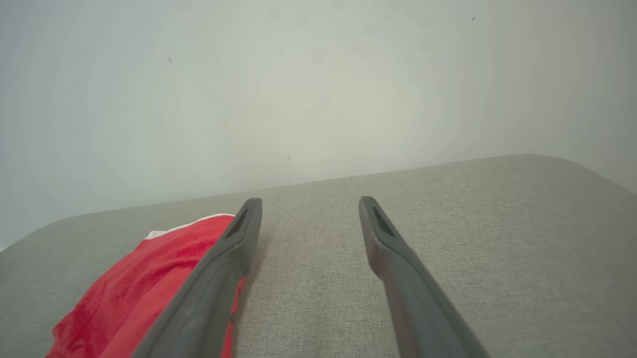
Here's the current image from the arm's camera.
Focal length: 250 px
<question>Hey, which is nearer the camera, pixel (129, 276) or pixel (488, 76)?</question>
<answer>Pixel (129, 276).</answer>
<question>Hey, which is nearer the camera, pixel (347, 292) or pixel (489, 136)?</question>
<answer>Pixel (347, 292).</answer>
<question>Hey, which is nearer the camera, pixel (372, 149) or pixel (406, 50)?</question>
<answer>Pixel (406, 50).</answer>
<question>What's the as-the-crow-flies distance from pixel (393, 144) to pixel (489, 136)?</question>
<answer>0.198 m or so.</answer>
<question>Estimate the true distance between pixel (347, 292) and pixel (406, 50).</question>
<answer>Around 0.445 m.</answer>
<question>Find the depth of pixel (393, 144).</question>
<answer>Maybe 0.528 m.</answer>
